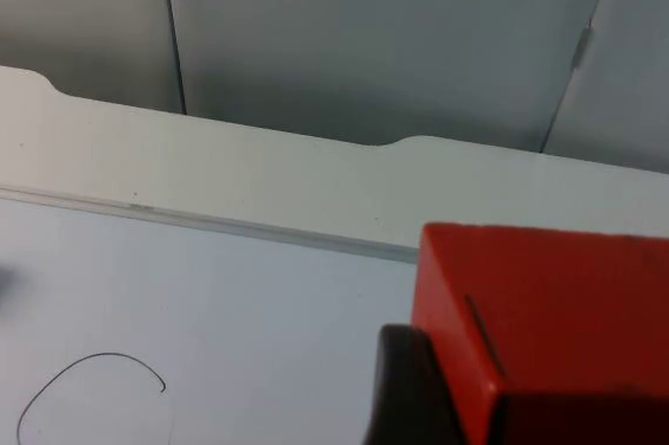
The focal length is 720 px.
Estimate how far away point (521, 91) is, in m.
0.72
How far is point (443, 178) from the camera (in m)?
0.71
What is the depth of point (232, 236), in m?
0.64
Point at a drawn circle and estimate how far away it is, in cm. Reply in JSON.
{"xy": [89, 392], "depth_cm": 52.9}
